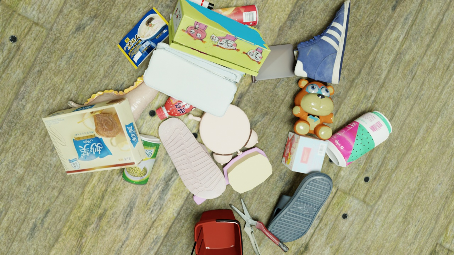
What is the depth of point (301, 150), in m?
0.824
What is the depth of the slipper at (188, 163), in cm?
84.8
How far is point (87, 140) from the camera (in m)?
0.741
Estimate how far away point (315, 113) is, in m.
0.801
